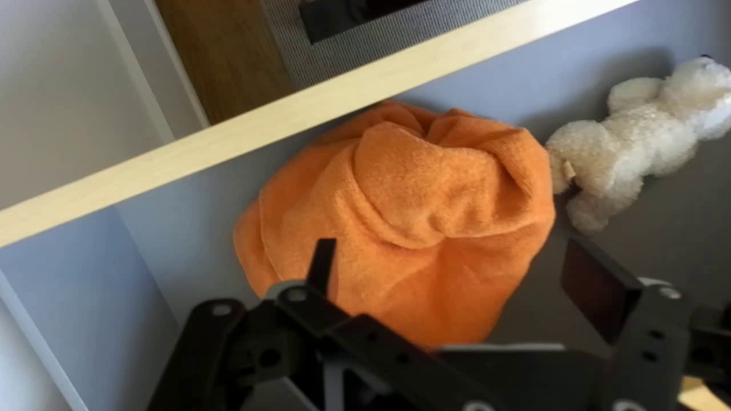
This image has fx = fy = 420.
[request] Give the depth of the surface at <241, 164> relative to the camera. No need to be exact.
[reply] 44 centimeters
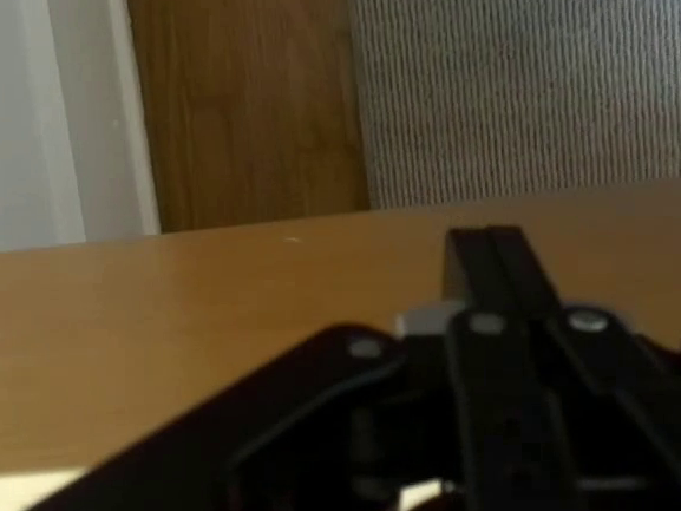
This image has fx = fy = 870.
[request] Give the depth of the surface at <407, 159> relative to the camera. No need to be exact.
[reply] 82 centimeters
